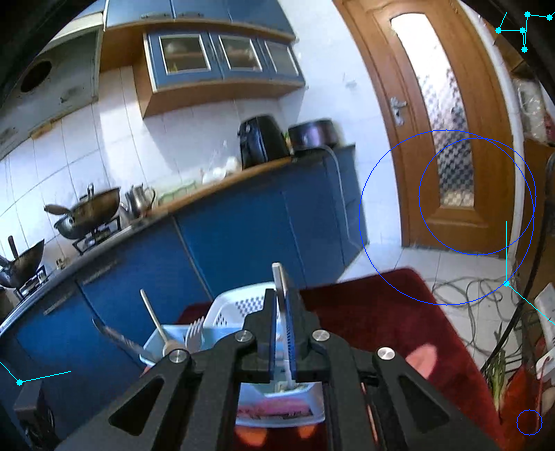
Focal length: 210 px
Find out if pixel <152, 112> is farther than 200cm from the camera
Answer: No
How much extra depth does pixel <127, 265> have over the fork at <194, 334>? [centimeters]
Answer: 32.2cm
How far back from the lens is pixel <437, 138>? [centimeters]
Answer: 88.8cm
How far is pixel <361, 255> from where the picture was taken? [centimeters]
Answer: 148.6cm
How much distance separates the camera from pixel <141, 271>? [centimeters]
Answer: 54.2cm
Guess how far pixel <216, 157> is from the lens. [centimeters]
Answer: 99.0cm
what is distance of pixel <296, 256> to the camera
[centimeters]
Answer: 101.1cm
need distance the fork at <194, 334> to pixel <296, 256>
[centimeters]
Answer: 83.9cm
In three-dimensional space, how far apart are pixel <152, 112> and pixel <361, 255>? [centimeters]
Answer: 164.1cm
